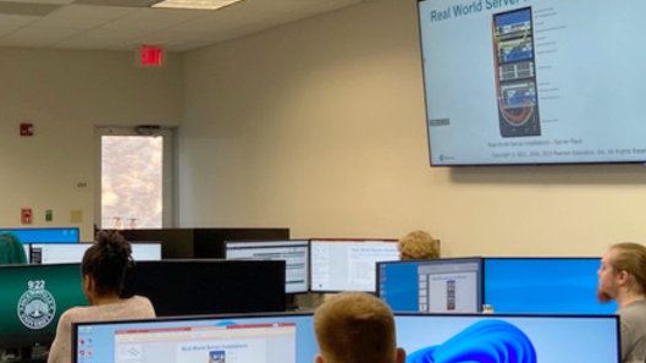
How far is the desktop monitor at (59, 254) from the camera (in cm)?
677.7
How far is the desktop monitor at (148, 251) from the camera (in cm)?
682.4
